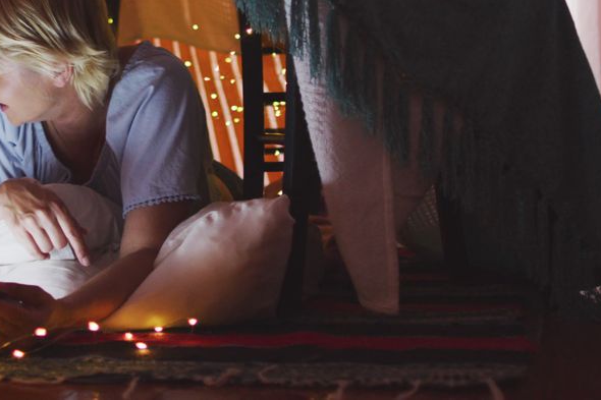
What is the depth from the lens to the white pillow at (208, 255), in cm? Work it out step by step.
Edges: (102, 323), (277, 303)
Actual size across the view: about 20.6 cm
Size in the image = sqrt((277 - 102)^2 + (323 - 303)^2) = 176 px
Focal length: about 920 px
Distance from the camera = focal length * actual size / size in the image = 920 * 20.6 / 176 = 107.7 cm
